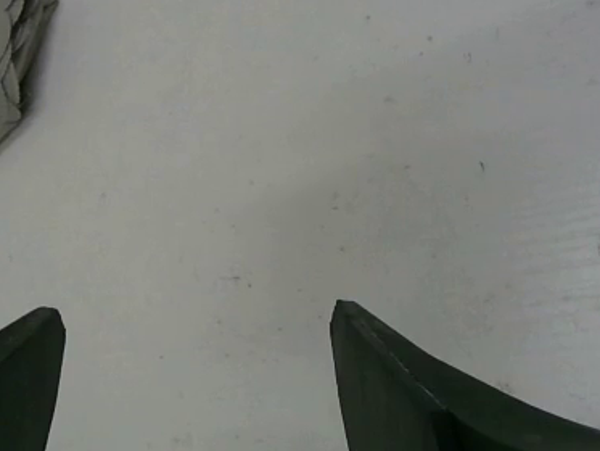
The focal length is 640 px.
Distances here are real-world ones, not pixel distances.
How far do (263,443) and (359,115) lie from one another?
136 millimetres

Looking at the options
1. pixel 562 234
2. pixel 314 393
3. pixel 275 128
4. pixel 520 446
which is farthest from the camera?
pixel 275 128

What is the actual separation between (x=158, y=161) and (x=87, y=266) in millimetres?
66

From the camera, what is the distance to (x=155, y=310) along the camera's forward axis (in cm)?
29.0

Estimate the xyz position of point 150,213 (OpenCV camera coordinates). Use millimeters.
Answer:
(-74, -6, 308)

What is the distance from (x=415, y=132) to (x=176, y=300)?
12.7 cm

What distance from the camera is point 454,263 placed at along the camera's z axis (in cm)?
22.9

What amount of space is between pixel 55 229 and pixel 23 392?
24.2 cm

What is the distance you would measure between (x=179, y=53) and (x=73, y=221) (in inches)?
4.16

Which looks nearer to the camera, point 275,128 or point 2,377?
point 2,377

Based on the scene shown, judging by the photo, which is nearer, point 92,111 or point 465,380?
point 465,380

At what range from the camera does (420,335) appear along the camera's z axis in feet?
0.75

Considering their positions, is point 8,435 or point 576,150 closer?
point 8,435

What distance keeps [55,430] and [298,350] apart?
0.14 metres

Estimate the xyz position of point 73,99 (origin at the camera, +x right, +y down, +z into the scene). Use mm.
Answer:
(-134, -75, 363)

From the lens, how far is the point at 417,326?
0.23m

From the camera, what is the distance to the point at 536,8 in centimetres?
23.8

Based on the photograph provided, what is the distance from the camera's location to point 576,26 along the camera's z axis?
0.23 metres

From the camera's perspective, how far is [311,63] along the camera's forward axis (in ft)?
0.93

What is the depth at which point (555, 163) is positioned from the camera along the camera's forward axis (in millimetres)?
221

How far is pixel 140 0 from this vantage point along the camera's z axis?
1.159ft

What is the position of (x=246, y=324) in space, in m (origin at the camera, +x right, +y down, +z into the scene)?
(-0.022, 0.041, 0.264)

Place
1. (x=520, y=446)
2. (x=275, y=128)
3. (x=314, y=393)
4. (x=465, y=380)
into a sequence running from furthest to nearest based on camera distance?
1. (x=275, y=128)
2. (x=314, y=393)
3. (x=465, y=380)
4. (x=520, y=446)
